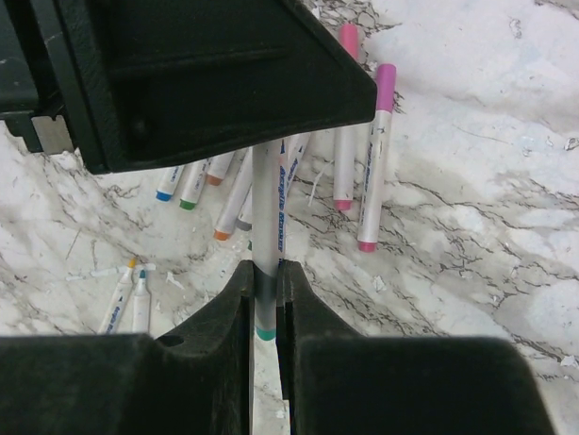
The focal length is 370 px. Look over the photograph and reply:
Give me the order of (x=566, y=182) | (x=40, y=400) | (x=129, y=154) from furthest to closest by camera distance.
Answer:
(x=566, y=182)
(x=129, y=154)
(x=40, y=400)

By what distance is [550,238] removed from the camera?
22.7 centimetres

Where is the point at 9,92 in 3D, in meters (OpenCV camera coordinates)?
(-0.063, -0.028, 0.082)

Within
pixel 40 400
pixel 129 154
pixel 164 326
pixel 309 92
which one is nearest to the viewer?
pixel 40 400

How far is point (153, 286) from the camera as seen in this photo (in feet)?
0.971

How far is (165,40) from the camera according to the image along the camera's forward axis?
3.68 inches

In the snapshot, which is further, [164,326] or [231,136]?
[164,326]

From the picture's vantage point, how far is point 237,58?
9.9 cm

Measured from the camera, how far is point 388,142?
9.78 inches

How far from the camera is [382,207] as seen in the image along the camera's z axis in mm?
252

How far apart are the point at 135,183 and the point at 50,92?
222 mm

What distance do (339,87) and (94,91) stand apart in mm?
69

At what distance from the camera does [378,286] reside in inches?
9.96

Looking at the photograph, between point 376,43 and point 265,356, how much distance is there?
254 millimetres

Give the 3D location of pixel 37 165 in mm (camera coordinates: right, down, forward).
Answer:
(-221, -45, 321)

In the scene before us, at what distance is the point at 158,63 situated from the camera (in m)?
0.091

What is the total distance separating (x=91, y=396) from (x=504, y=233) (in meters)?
0.254

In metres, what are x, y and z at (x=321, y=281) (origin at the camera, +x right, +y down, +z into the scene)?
(0.022, 0.045, 0.263)

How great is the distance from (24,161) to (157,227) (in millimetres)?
145

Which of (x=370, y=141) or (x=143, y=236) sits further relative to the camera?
(x=143, y=236)

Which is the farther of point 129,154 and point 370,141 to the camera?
point 370,141

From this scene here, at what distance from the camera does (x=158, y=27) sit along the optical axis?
0.301 feet

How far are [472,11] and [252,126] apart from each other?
0.205 m
